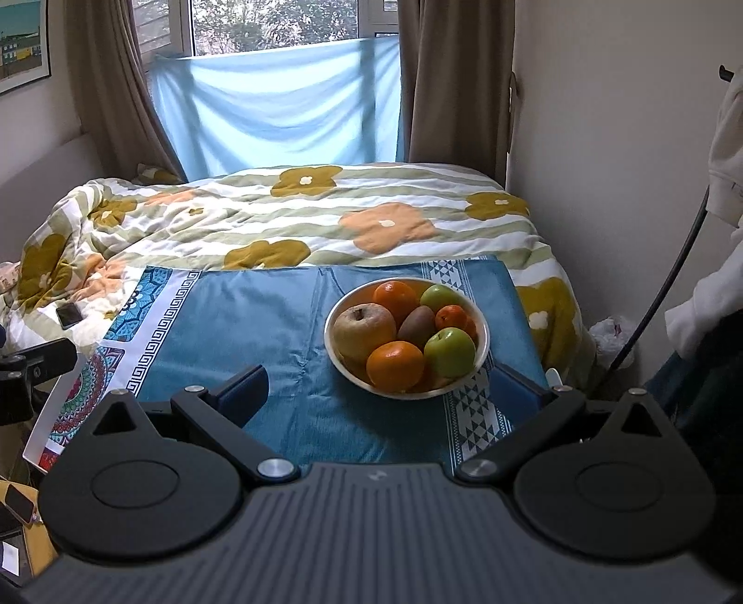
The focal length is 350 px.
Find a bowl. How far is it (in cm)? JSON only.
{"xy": [483, 347], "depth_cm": 39.8}
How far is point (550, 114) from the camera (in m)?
1.072
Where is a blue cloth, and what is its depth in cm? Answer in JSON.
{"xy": [316, 103], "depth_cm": 155.2}
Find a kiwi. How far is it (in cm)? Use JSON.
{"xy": [416, 330], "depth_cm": 40.4}
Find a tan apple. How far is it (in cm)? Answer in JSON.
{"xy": [362, 328], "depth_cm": 38.0}
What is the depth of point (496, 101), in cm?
137.5
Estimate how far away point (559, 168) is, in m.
1.091
